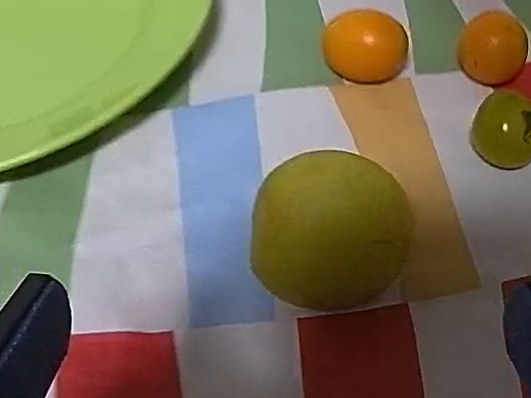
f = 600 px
The real width of the large yellow-green fruit seen at 333,219 is roughly 47 millimeters.
The large yellow-green fruit seen at 333,219 has a depth from the camera of 163 millimeters.
The estimated distance from the large yellow-green fruit seen at 333,219 to the lime-green plate seen at 35,47 is 218 millimeters.
